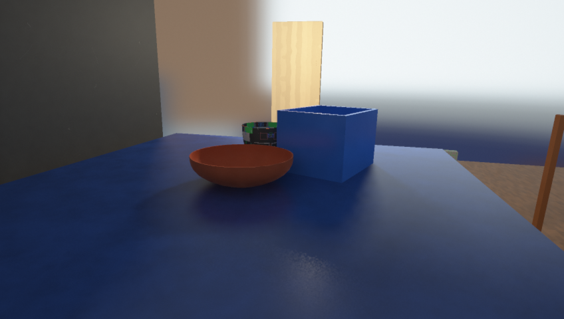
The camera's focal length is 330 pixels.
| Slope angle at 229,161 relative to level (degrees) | 38 |
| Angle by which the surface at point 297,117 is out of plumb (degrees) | 0 |
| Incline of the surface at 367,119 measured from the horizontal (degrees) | 90 |
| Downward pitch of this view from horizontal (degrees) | 14 |
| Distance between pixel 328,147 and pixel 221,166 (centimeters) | 23.7 |
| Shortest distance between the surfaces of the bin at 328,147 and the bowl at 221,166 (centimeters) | 1.0 |
